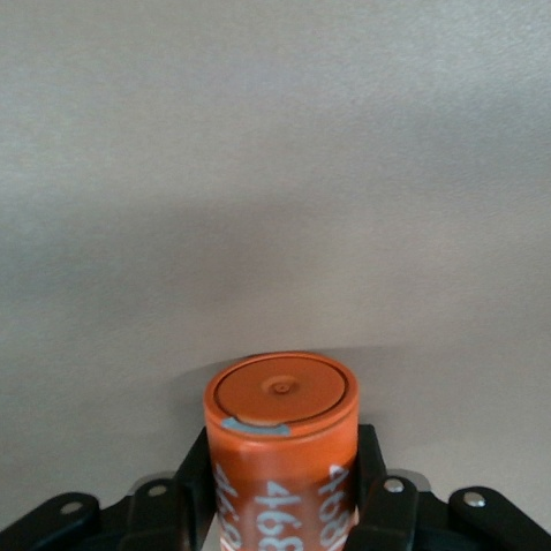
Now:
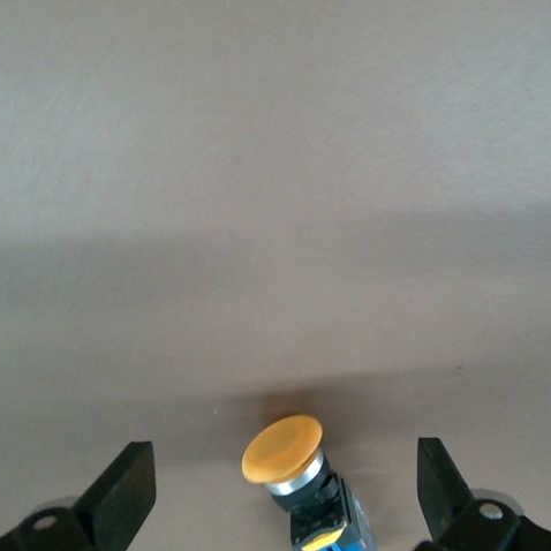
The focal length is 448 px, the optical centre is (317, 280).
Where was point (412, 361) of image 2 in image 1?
out of view
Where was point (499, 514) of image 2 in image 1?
on the gripper
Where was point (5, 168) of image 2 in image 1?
out of view
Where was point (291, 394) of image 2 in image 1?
out of view
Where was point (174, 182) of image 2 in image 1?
out of view
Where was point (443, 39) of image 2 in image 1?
out of view
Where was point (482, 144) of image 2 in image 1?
out of view
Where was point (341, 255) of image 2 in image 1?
out of view
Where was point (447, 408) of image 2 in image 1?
out of view
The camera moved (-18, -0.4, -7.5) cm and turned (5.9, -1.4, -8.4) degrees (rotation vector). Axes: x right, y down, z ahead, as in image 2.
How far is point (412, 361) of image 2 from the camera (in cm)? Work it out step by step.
Same point in image 1: out of view, so can't triangulate
Depth ≈ 21.4 cm
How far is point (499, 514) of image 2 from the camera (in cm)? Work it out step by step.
Same point in image 1: it moves with the camera, so can't triangulate
Depth ≈ 10.2 cm
